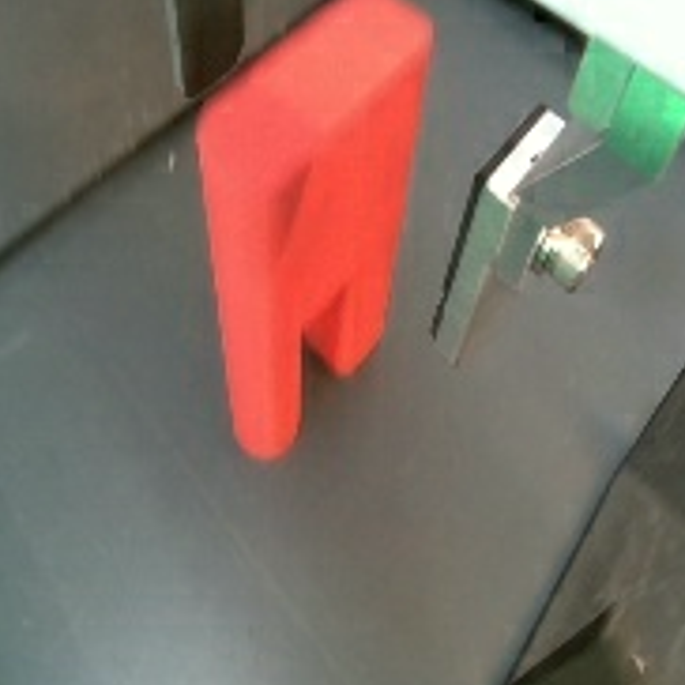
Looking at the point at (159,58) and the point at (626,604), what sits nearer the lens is the point at (626,604).
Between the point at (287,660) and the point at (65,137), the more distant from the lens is the point at (65,137).
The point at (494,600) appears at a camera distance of 0.191 m.
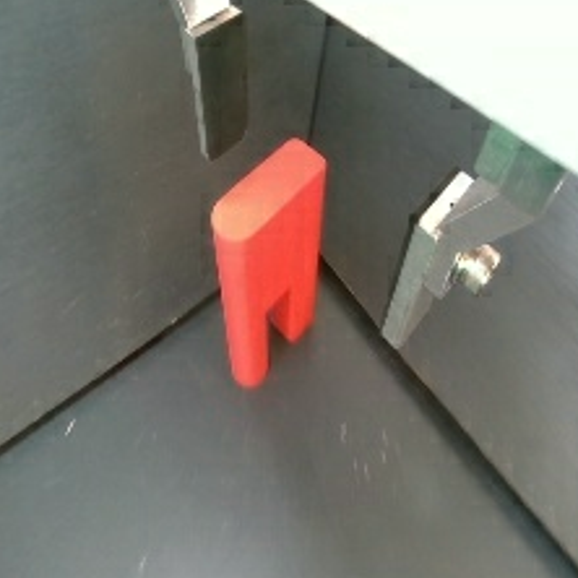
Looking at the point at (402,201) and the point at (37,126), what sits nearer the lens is the point at (37,126).
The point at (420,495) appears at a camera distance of 0.226 m.
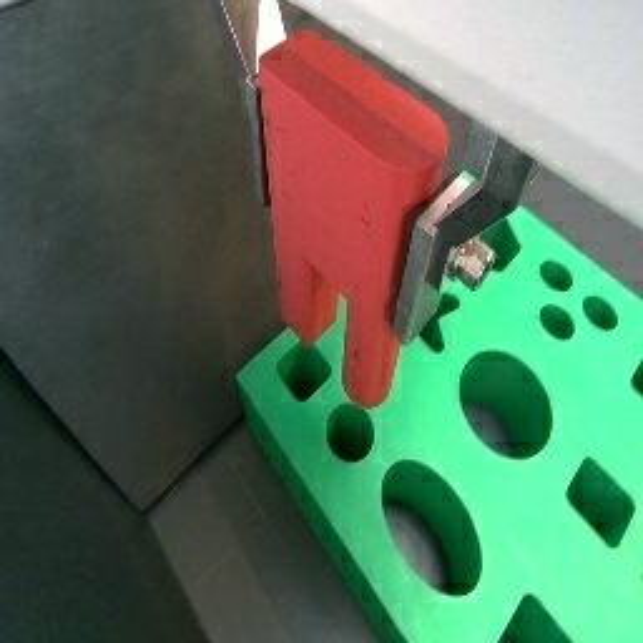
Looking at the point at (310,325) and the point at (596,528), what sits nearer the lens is the point at (310,325).
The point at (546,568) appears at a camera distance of 0.185 m.
